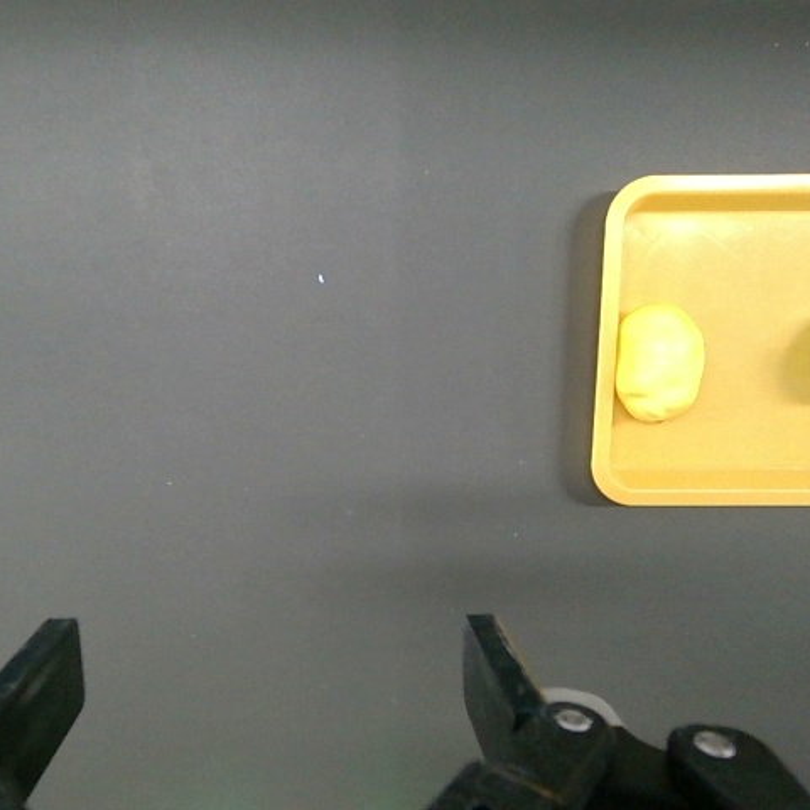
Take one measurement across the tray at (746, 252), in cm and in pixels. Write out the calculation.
Real span ≈ 26.1 cm
Edge pixels: (721, 176), (721, 503)
Span in pixels = 503 − 176 = 327 px
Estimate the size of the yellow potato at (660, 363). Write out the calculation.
Real span ≈ 9.4 cm
Edge pixels: (660, 304), (660, 421)
Span in pixels = 421 − 304 = 117 px
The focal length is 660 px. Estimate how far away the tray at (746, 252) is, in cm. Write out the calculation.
Depth = focal length × real span ÷ span in pixels = 660 × 26.1 ÷ 327 = 52.7 cm
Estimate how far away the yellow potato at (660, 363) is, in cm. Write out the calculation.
Depth = focal length × real span ÷ span in pixels = 660 × 9.4 ÷ 117 = 53.0 cm
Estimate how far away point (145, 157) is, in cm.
53.3
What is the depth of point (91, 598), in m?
0.591
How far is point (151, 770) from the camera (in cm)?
61.5
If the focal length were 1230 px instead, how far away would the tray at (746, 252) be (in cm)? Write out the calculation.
Depth = focal length × real span ÷ span in pixels = 1230 × 26.1 ÷ 327 = 98.2 cm
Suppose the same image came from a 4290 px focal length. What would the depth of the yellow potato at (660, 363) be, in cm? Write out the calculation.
Depth = focal length × real span ÷ span in pixels = 4290 × 9.4 ÷ 117 = 344.7 cm
